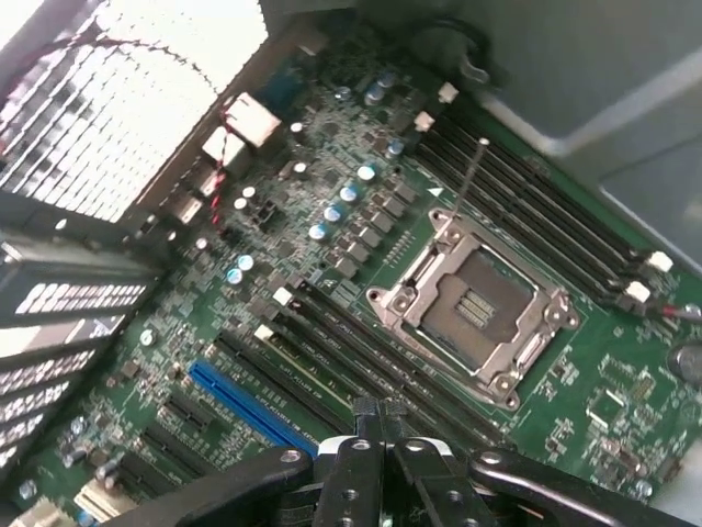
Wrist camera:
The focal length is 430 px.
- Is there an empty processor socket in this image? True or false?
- True.
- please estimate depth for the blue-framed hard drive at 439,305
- I can't find the blue-framed hard drive in this picture.
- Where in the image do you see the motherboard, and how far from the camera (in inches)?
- 329,220, 9.0 in
